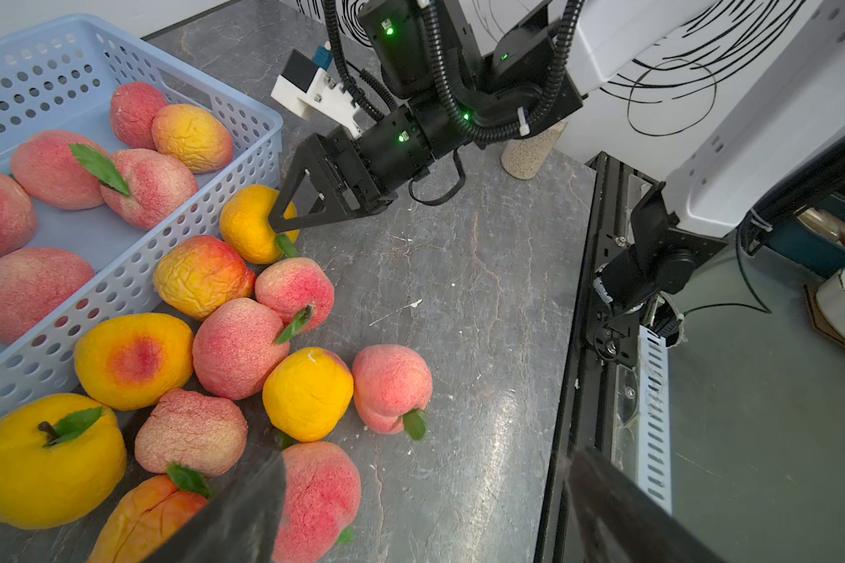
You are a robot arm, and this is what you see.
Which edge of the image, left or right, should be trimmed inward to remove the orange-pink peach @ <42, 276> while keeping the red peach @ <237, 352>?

left

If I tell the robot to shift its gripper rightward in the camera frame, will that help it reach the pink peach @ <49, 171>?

no

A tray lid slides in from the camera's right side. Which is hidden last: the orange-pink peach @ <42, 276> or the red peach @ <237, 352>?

the orange-pink peach

